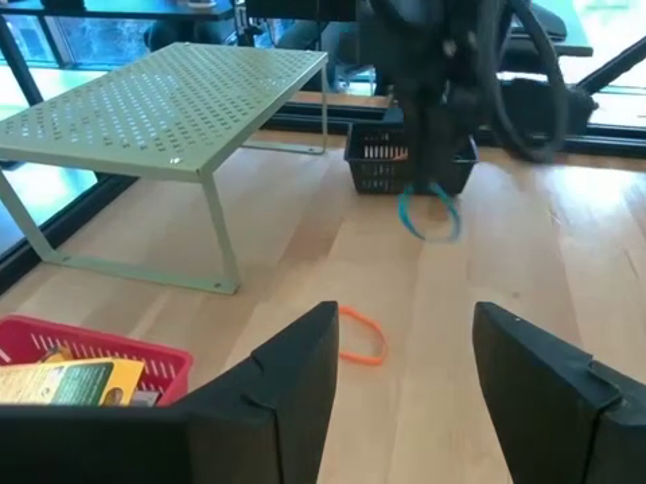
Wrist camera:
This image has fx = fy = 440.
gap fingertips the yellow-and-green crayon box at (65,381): 25.0 centimeters
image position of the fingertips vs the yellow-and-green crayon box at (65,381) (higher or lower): higher
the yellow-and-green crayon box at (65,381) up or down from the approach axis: down
